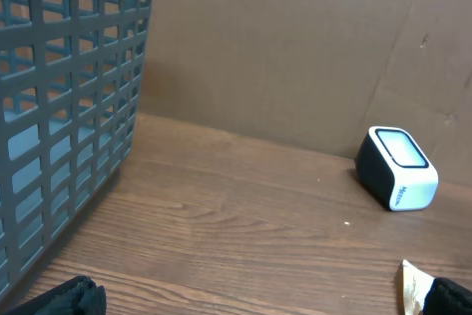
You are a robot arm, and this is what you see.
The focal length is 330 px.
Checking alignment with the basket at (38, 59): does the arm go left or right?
Left

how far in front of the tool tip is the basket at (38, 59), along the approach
118mm

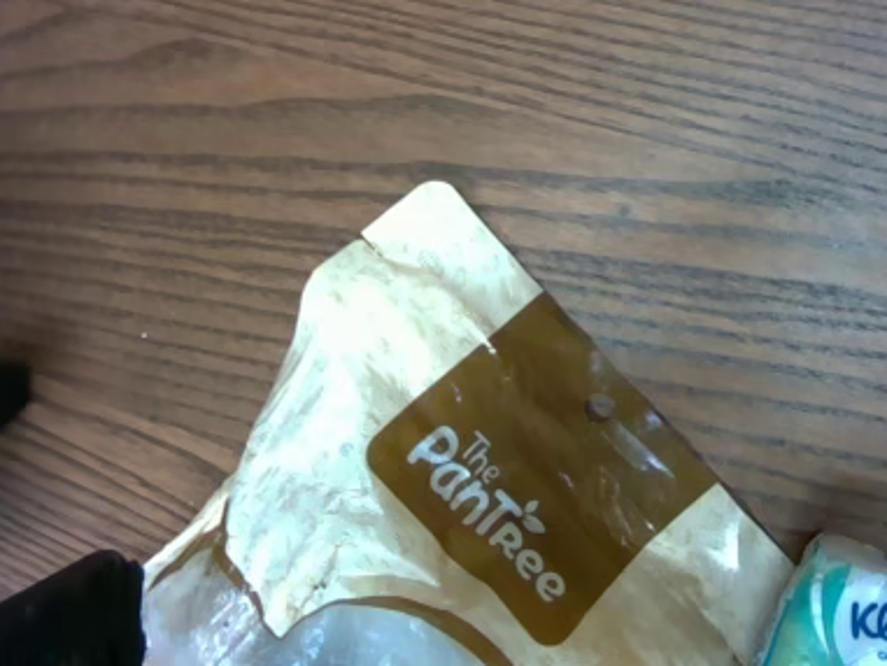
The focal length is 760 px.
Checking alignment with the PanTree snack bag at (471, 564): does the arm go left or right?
Left

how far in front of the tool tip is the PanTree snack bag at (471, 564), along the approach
71mm

